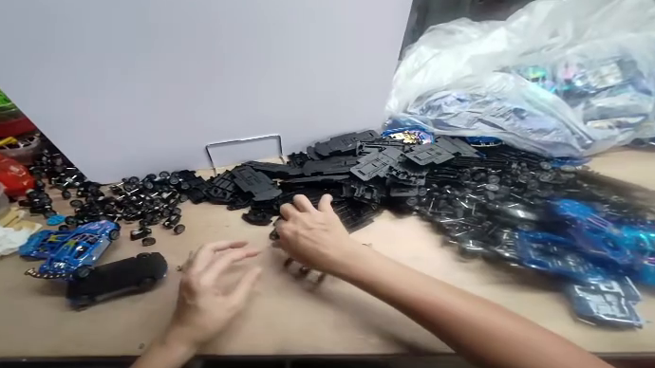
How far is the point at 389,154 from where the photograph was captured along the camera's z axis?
0.581 metres

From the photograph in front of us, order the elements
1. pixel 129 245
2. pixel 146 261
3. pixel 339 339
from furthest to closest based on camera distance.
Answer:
pixel 129 245 → pixel 146 261 → pixel 339 339

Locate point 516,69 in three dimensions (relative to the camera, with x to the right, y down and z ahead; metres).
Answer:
(0.387, -0.314, 0.747)

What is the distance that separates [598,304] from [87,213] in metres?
0.772

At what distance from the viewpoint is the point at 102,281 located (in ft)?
1.075

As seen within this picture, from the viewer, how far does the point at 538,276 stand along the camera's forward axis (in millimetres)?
436

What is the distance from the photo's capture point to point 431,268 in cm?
43.2

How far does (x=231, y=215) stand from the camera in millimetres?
489

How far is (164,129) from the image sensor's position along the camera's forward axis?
574 millimetres

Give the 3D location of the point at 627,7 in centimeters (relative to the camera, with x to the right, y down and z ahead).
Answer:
(61.3, -48.1, 80.1)

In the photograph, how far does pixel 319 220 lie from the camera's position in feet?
1.156

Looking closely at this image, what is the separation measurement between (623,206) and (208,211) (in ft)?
2.209

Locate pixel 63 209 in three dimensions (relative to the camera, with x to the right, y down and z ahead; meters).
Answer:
(-0.497, 0.060, 0.478)

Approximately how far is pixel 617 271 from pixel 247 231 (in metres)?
0.494

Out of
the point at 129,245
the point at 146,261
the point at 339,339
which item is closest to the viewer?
the point at 339,339

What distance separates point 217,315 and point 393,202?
34.8 centimetres

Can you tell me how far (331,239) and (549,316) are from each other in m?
0.298

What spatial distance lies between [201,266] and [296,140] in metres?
0.418

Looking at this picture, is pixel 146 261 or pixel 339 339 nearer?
pixel 339 339

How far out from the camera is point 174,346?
0.242 m

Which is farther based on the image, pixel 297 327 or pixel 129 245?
pixel 129 245

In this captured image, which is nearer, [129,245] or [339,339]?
[339,339]

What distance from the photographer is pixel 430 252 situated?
45.7 cm
